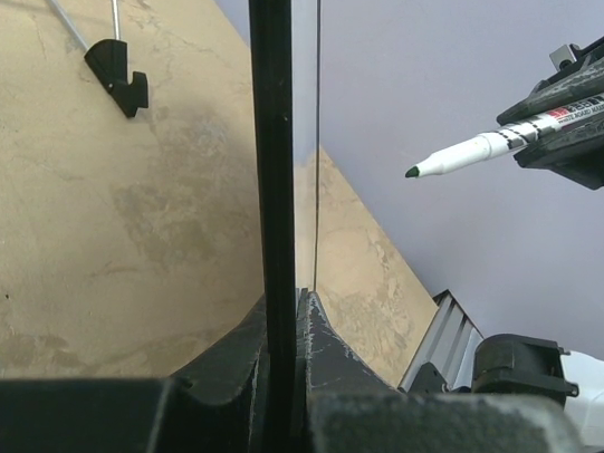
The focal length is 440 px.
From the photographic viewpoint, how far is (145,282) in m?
0.317

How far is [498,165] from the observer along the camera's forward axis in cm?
59.7

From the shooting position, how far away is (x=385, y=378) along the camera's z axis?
449 millimetres

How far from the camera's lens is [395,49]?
621 millimetres

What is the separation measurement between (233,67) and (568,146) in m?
0.530

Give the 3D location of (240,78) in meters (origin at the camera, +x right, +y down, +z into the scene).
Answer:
(-0.085, -0.205, 0.608)

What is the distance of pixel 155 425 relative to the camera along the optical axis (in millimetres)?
37

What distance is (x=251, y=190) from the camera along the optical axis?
47.4cm

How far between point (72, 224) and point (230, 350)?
0.846 ft

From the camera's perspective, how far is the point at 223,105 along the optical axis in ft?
1.758

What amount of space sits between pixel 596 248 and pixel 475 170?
0.190m

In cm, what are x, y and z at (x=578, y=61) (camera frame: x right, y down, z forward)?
(13.1, -7.8, 20.1)

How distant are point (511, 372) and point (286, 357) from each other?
1.070 feet

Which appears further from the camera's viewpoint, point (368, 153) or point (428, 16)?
point (368, 153)

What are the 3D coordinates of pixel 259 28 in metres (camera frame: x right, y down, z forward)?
(-0.006, -0.029, 0.064)

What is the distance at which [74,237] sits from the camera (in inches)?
11.75

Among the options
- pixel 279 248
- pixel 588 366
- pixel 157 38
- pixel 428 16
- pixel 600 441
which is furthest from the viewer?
pixel 428 16

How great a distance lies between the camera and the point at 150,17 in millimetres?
532

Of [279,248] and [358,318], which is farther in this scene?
[358,318]

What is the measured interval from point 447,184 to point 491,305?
198mm

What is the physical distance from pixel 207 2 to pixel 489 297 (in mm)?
625

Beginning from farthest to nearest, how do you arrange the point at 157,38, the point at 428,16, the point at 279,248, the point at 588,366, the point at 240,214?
the point at 428,16
the point at 157,38
the point at 240,214
the point at 588,366
the point at 279,248

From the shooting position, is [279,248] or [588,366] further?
[588,366]
